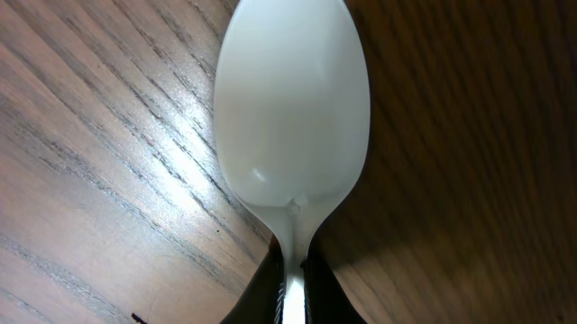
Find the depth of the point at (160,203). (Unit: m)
0.085 m.

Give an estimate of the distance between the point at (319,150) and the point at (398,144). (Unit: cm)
2.1 cm.

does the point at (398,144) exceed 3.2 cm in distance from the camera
Yes.

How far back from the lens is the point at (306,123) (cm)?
7.1 cm.

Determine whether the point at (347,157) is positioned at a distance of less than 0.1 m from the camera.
Yes.

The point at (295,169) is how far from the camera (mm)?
77 mm.

